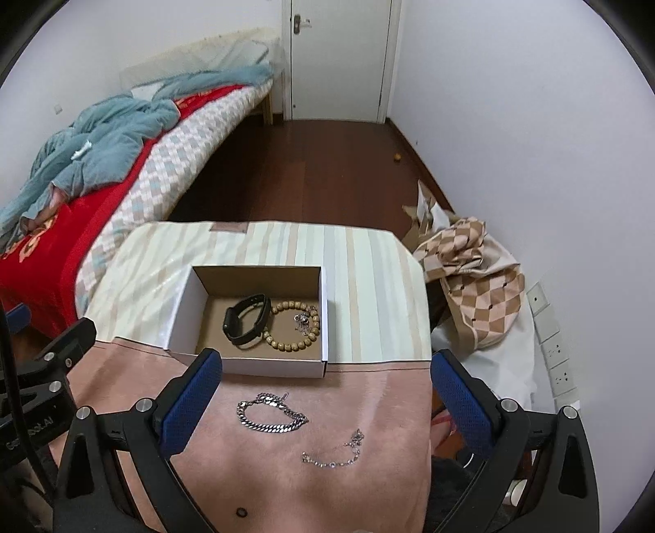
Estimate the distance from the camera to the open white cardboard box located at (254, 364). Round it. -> 0.25 m
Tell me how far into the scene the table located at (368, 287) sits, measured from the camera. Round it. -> 0.37 m
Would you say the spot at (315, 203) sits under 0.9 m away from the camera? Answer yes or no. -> no
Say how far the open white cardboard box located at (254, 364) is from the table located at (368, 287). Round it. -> 0.20 m
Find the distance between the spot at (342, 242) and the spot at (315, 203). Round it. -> 0.85 m
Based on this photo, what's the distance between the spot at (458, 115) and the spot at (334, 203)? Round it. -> 0.79 m
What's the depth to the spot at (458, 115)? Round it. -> 0.90 m
